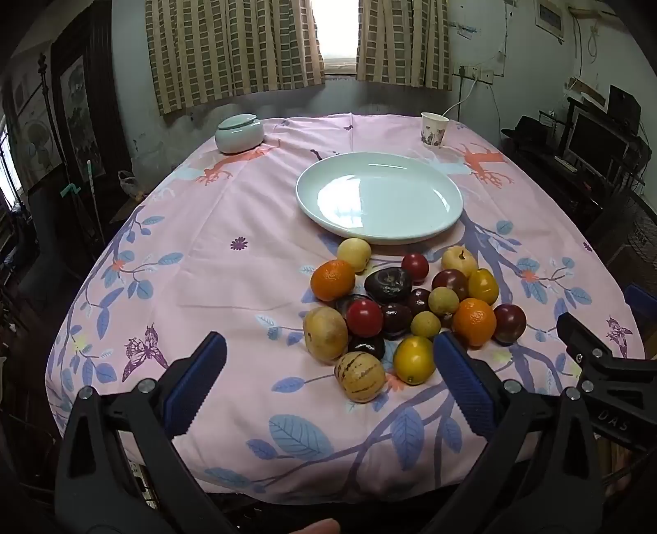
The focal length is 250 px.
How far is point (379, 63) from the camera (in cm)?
87.7
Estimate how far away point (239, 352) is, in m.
0.22
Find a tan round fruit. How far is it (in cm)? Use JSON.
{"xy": [325, 327], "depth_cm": 19.6}
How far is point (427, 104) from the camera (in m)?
1.07
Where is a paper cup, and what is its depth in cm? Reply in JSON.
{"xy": [434, 125], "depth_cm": 51.0}
